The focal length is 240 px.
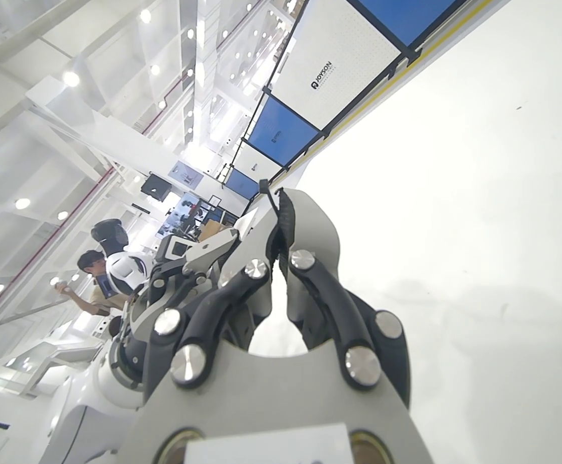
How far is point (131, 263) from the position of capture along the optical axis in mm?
1466

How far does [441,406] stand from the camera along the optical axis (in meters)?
0.147

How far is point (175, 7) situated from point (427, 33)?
5.418m

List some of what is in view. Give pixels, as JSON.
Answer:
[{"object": "zip tie", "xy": [266, 193]}]

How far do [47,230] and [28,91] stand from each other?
9.324 feet

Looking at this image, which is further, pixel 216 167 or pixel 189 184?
pixel 216 167

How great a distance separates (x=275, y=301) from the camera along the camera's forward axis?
1.408 ft

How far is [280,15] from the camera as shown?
5.281 m

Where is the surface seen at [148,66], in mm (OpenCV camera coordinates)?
(-2882, -3620, 4579)

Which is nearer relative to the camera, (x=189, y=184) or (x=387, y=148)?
(x=387, y=148)

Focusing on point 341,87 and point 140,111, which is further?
point 140,111

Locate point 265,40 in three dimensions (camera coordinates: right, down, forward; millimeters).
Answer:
(-374, -5119, 5495)

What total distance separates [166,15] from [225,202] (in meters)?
4.114

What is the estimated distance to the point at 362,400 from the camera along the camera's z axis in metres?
0.059

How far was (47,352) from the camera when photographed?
4798 mm

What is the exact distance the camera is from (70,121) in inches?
143.23

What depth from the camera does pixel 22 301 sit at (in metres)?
4.879

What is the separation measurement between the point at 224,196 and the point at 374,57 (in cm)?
345.4
